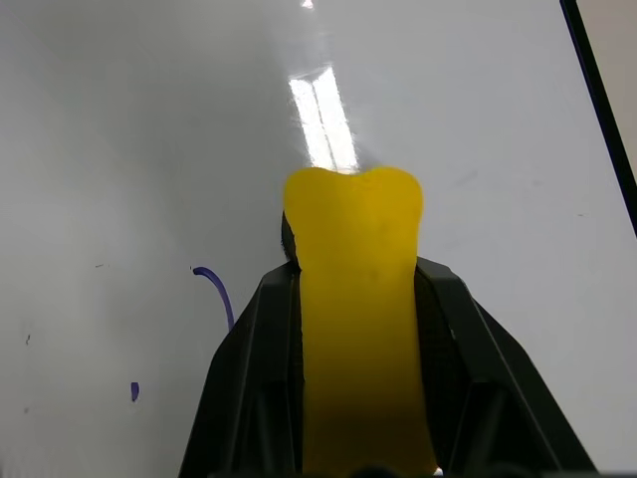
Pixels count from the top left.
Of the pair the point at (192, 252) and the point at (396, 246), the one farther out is the point at (192, 252).
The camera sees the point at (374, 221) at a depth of 8.6 cm.
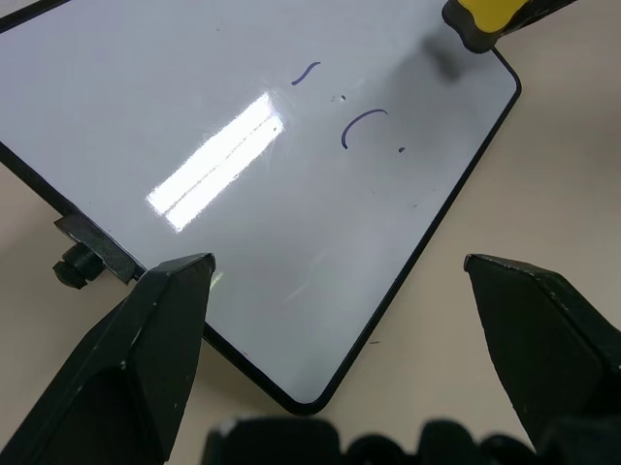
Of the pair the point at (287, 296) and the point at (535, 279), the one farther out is the point at (287, 296).
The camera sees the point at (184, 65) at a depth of 16.6 cm.
